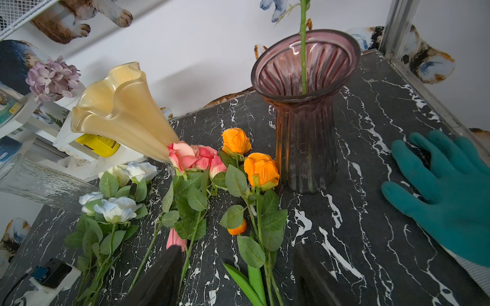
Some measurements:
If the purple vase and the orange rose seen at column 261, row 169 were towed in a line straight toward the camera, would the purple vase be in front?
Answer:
yes
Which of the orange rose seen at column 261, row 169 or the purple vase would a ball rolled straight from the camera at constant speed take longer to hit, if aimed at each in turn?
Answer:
the orange rose
